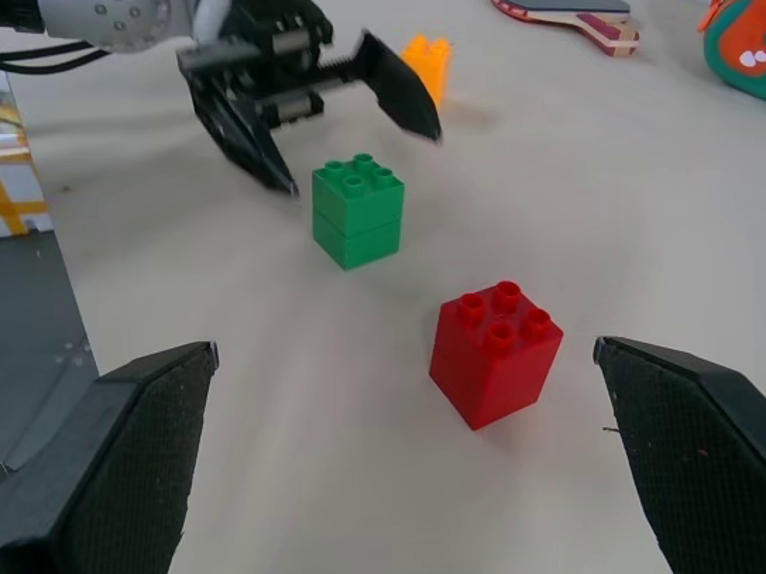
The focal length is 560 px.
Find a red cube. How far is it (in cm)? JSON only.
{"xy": [497, 342], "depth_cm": 17.7}
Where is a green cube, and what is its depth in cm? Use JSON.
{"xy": [359, 195], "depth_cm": 24.4}
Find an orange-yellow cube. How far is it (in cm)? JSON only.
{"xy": [428, 57], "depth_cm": 37.5}
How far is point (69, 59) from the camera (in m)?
0.41
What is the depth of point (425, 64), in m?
0.38
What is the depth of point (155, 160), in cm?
32.6
